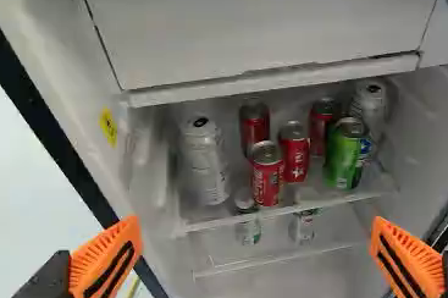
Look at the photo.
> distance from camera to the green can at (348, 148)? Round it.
18 in.
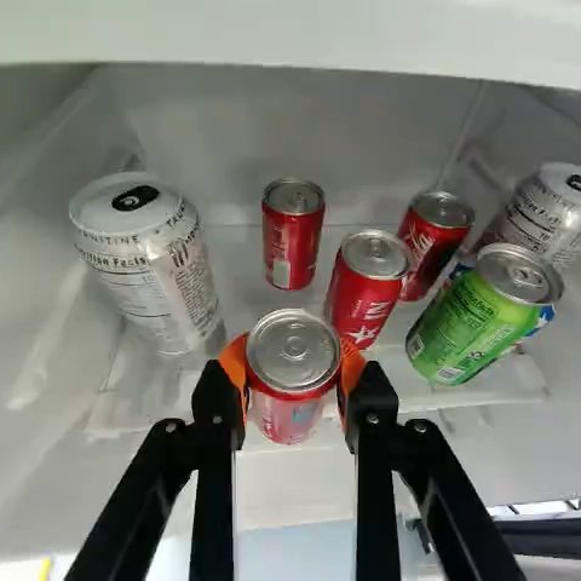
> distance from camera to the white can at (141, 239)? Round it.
6 in.
